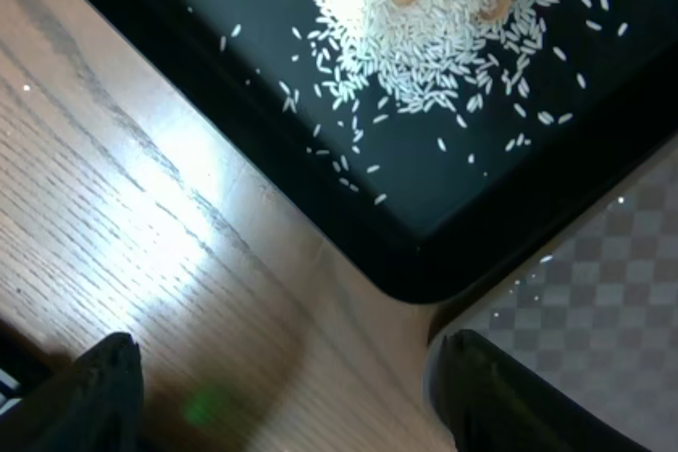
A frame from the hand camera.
1. Estimate how far the black tray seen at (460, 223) sits to the left or right of the gripper tips. Give it in centimeters.
Right 8.1 centimeters
2. What is the projected distance from the fingertips to the black tray along the approach direction, in centimeters?
13.8 centimeters
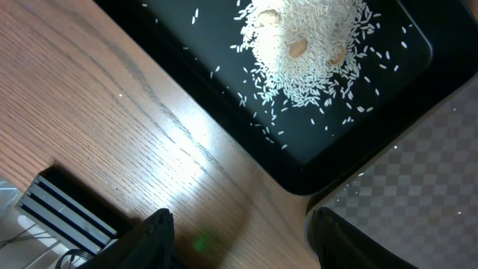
3. Estimate how far the black tray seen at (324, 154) sits to the left or right of the gripper tips. Give it in centimeters.
Right 8.4 centimeters
4. What is the projected distance from the fingertips to the black tray along the approach direction, in centimeters?
13.9 centimeters
